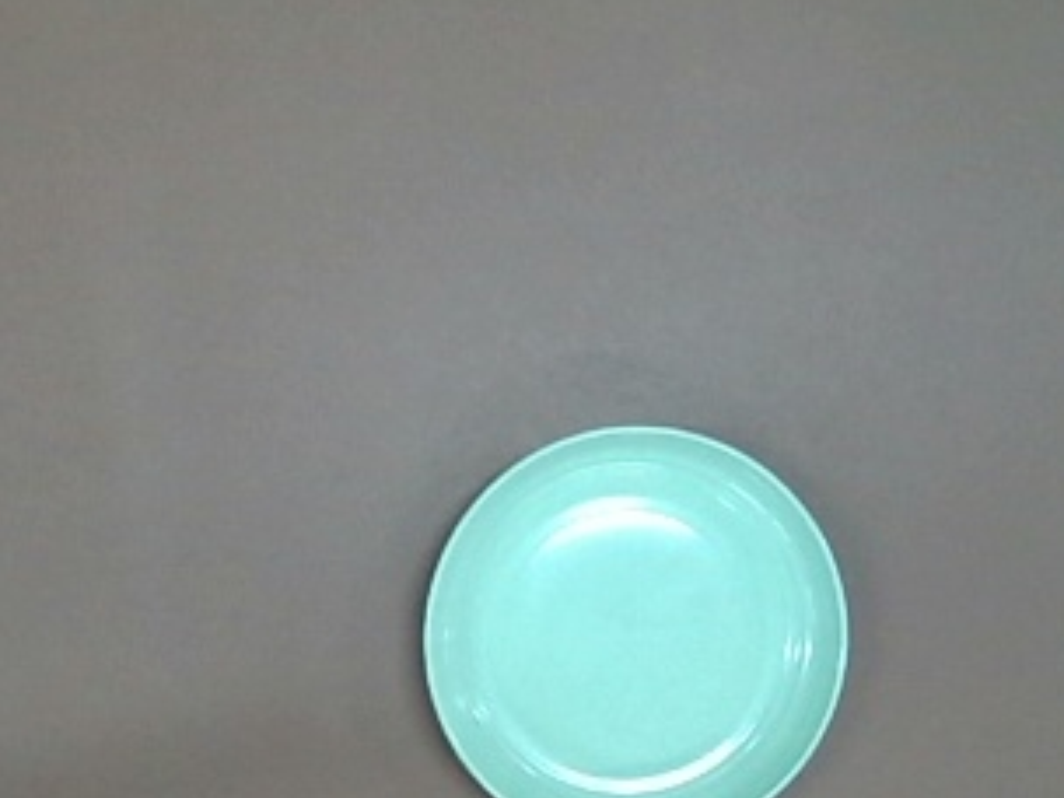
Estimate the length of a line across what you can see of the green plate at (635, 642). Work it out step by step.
True size ≈ 20.1 cm
Opposite edges: (421, 638), (848, 638)
Size in pixels = 848 − 421 = 427 px
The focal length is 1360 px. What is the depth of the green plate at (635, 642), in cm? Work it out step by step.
Depth = focal length × true size / size in pixels = 1360 × 20.1 / 427 = 64.0 cm
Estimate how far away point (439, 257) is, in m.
0.641
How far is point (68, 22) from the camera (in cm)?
63.2
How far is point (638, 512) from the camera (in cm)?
64.6
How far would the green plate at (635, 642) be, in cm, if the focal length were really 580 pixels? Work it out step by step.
Depth = focal length × true size / size in pixels = 580 × 20.1 / 427 = 27.3 cm
